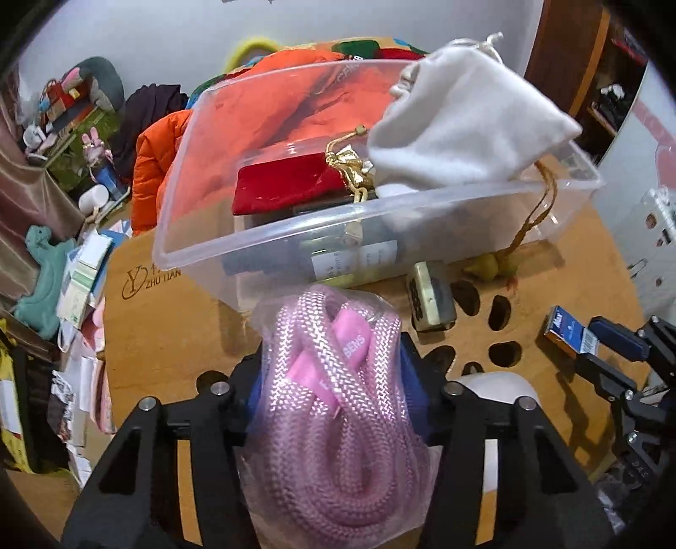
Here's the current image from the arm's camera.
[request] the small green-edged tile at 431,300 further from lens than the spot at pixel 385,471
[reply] Yes
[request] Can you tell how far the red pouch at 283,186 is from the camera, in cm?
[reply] 15.0
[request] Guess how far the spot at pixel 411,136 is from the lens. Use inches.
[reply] 4.1
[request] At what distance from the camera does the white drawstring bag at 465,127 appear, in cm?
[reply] 8.8
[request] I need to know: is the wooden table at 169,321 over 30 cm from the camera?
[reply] No
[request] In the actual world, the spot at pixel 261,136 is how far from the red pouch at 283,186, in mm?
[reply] 89
